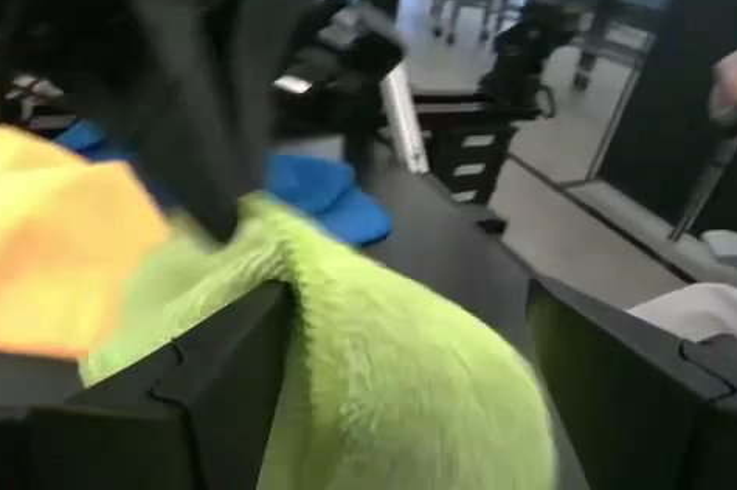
Q: Relative to my fingertips, how far to the side is the orange towel located at (x=14, y=228)?
A: 19.9 cm to the left
Q: Compute the distance along the gripper's forward axis from the finger tips to the orange towel located at (x=14, y=228).
A: 15.2 cm
Q: For the green towel located at (x=411, y=413), give the up-or-down offset from the gripper's boresight in the wrist image.
A: 1.2 cm down
